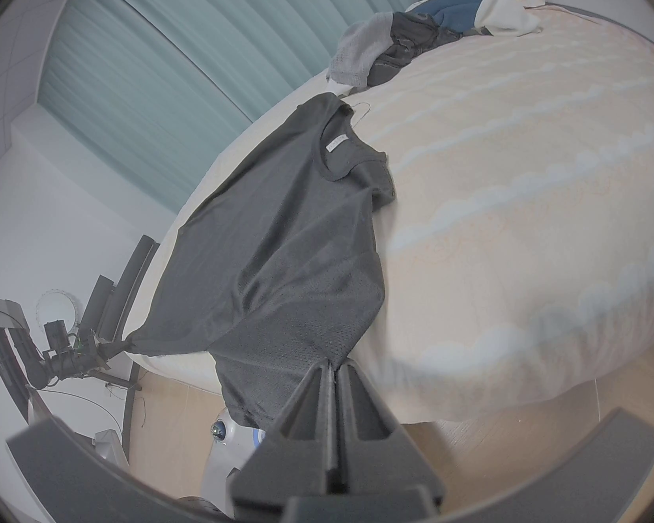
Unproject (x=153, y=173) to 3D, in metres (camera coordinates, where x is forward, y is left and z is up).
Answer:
(1.707, 1.898, 0.943)

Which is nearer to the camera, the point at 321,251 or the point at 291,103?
the point at 321,251

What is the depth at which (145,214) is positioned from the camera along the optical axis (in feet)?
6.087

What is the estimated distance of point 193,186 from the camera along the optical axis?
1924 millimetres

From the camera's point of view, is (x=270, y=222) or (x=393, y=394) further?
(x=270, y=222)

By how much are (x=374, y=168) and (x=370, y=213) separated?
5.3 cm

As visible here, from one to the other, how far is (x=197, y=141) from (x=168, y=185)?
762 mm

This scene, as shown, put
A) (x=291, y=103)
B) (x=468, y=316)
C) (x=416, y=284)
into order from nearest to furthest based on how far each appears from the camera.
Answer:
(x=468, y=316) < (x=416, y=284) < (x=291, y=103)

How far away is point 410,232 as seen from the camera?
0.411 feet

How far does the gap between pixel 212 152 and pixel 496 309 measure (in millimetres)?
2176

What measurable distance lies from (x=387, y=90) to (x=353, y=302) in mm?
331

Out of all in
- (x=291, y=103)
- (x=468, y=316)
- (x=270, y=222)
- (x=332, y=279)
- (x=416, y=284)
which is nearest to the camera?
(x=468, y=316)

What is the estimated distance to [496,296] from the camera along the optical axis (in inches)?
3.15

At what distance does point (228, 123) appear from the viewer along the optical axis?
139.2 centimetres

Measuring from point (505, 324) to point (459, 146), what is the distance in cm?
13.6

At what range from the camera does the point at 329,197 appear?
191 millimetres

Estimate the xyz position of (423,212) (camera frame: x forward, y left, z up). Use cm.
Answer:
(12.6, -6.4, 3.2)

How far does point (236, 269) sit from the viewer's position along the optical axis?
23.9cm

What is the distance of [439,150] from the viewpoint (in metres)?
0.142

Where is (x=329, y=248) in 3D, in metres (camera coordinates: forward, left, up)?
(0.149, -0.002, 0.010)

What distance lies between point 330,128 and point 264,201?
145 millimetres

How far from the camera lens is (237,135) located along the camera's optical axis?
1488 millimetres

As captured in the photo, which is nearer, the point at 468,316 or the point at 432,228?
the point at 468,316
